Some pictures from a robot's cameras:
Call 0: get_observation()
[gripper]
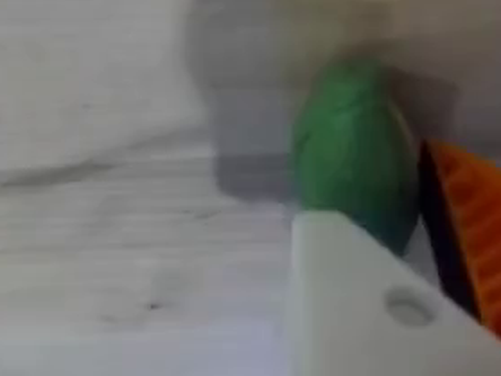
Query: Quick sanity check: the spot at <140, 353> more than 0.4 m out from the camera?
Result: No
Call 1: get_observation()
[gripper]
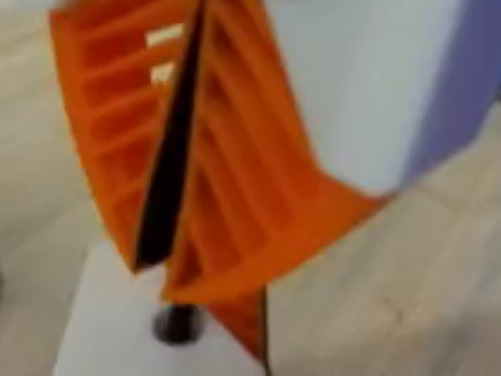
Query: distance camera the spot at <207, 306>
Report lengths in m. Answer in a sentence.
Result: Looking through the camera, the spot at <207, 306> is about 0.148 m away.
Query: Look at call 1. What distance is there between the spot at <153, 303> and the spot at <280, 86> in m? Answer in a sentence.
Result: The distance of the spot at <153, 303> from the spot at <280, 86> is about 0.060 m.
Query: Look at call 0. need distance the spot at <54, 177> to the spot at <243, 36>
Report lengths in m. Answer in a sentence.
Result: The spot at <54, 177> and the spot at <243, 36> are 0.071 m apart.
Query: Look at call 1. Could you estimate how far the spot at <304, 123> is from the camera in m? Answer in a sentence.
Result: The spot at <304, 123> lies at roughly 0.108 m from the camera.
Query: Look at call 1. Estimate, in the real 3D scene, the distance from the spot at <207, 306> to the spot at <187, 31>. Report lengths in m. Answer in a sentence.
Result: The segment joining the spot at <207, 306> and the spot at <187, 31> has a length of 0.061 m.
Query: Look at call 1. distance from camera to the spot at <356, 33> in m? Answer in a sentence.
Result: The estimated depth of the spot at <356, 33> from the camera is 0.096 m.
